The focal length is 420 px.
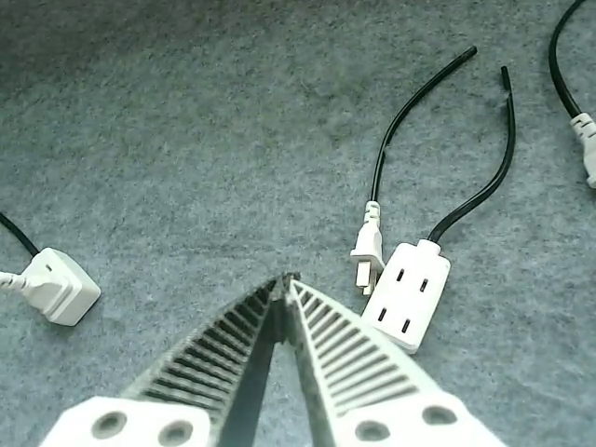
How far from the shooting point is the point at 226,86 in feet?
1.024

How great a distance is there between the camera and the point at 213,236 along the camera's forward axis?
0.266 meters

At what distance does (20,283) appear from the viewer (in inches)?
9.24

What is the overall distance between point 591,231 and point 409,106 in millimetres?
120

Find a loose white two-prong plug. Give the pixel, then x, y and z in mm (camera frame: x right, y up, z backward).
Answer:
(368, 249), at (36, -13, -215)

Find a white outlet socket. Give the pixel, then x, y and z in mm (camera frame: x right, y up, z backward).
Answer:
[407, 295], at (53, -35, -202)

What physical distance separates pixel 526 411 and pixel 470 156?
133 mm

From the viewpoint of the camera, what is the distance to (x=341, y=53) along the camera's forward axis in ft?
0.968

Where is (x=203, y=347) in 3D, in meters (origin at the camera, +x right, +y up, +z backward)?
(-0.021, -0.029, -0.097)

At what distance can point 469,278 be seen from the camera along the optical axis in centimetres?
21.6

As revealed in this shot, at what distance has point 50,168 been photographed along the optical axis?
327 mm

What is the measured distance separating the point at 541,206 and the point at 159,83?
0.915 ft

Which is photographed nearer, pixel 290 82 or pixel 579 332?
pixel 579 332

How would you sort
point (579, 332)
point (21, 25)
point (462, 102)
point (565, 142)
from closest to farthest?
point (579, 332) < point (565, 142) < point (462, 102) < point (21, 25)

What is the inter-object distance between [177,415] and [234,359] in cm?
2.1

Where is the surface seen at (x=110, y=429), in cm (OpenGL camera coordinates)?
(-3.2, -3.6, -7.3)

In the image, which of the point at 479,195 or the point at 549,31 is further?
the point at 549,31

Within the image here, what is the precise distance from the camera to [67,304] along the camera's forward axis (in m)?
0.255

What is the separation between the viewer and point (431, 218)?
9.20 inches
